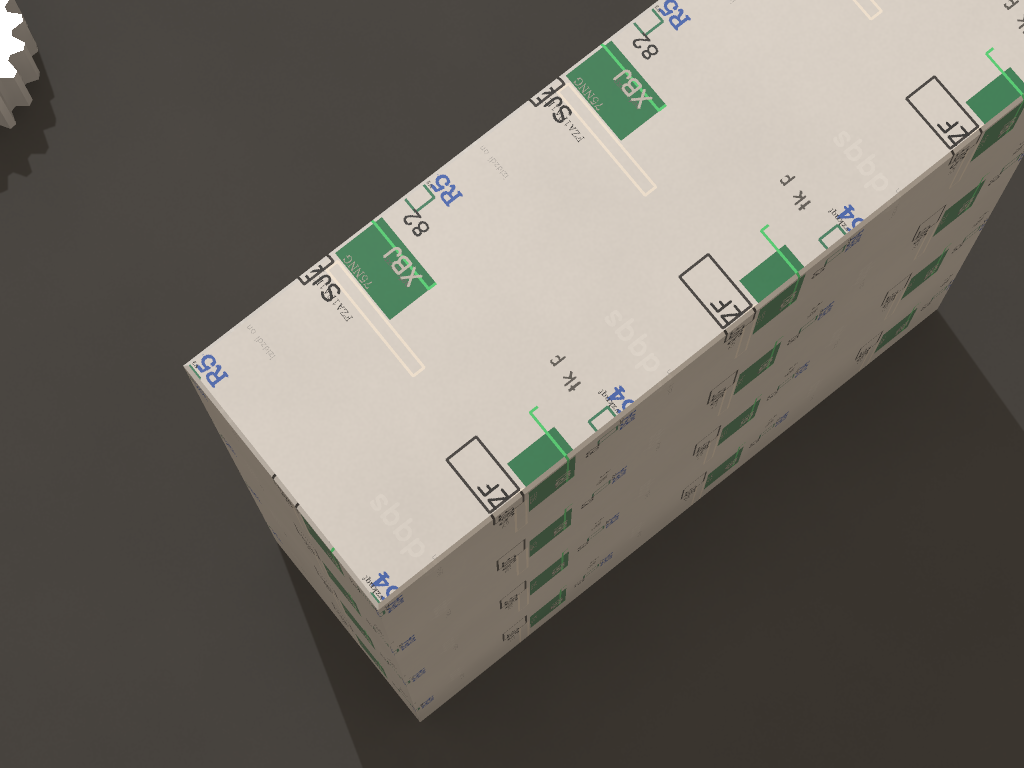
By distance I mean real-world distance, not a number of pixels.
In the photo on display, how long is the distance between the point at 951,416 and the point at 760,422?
0.07m

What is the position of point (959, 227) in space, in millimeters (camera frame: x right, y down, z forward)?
(97, -34, 634)

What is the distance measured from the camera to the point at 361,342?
0.53 metres

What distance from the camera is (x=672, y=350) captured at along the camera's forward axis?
533 millimetres

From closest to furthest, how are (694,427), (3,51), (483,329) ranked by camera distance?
(483,329) → (694,427) → (3,51)

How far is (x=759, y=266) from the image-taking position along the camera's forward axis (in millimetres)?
536

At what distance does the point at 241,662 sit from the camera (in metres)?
0.72

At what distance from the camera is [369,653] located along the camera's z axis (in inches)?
27.46

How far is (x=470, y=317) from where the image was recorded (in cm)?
53.4

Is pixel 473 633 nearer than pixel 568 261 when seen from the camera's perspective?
No

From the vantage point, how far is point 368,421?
1.740ft

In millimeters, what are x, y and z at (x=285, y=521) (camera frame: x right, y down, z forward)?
(-47, 29, 605)

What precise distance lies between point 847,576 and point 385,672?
0.12 metres

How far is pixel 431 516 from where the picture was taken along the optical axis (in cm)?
52.7

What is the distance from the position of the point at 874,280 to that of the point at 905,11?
81 mm

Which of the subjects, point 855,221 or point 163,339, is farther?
point 163,339

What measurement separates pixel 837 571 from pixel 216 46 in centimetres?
20.9
